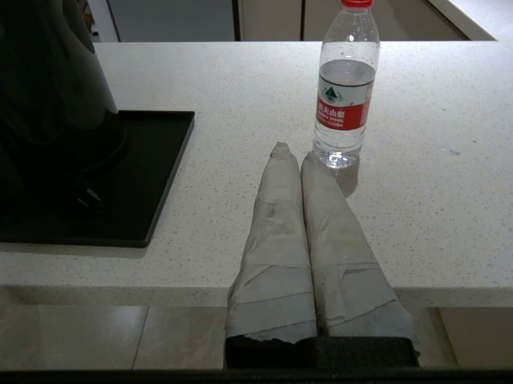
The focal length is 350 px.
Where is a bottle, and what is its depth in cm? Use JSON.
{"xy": [350, 48], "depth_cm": 34.5}
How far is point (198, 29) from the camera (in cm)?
164.7
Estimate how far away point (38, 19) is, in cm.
31.7
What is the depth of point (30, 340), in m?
1.145
